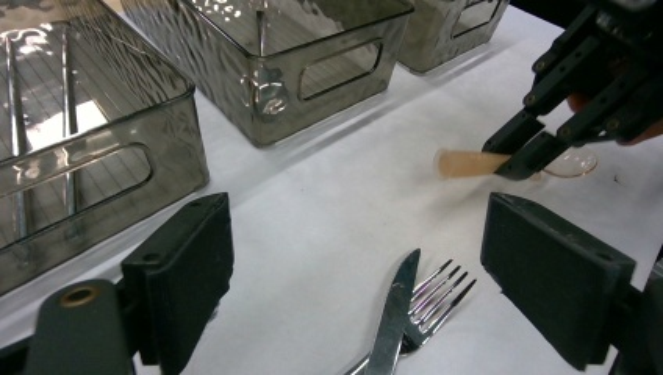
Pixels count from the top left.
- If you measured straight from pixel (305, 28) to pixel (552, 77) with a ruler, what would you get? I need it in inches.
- 10.1 in.
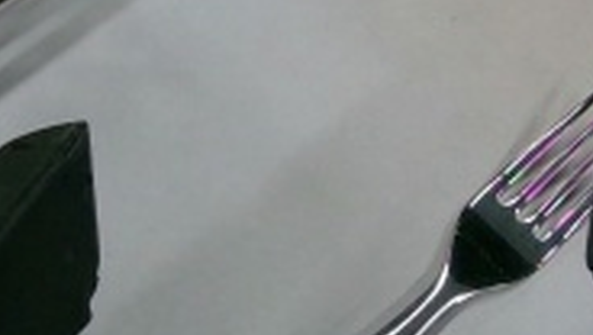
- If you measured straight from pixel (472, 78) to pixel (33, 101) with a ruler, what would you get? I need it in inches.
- 5.0 in.
